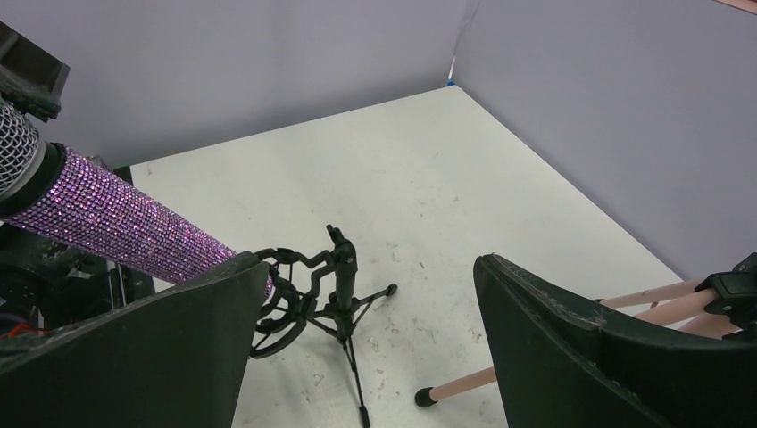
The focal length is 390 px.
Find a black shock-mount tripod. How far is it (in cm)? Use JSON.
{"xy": [345, 269], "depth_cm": 35.1}
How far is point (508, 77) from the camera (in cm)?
77.9
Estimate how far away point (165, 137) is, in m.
0.694
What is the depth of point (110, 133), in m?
0.643
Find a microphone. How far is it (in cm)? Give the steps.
Pixel: (67, 201)
Opposite edges: (72, 246), (117, 177)
Span in pixels = √((117 − 72)² + (246 − 177)²) = 82 px
Actual span ≈ 3.9 cm
Distance from the camera = focal length × actual span / span in pixels = 390 × 3.9 / 82 = 18.5 cm
